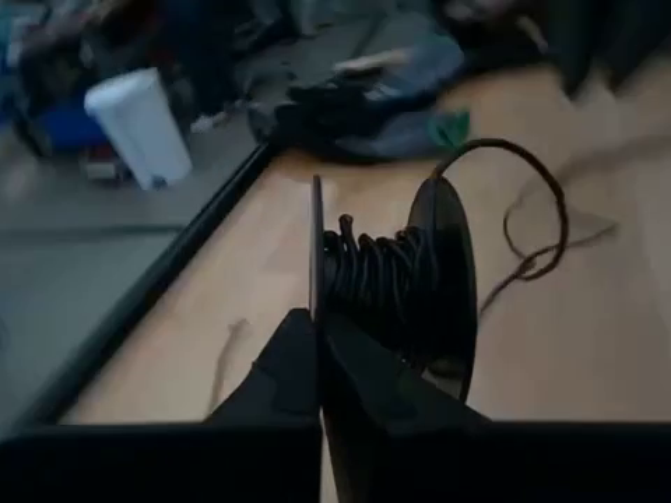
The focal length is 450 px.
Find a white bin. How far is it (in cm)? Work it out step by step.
Location: (126, 102)
Edges: (116, 78), (157, 185)
Span in the image = sqrt((157 - 116)**2 + (185 - 78)**2) = 115 px
True span ~ 64.5 cm
Depth = focal length * true span / span in the image = 450 * 64.5 / 115 = 252.4 cm
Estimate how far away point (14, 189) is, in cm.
385.8
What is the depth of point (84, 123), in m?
2.856
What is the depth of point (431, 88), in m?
0.508
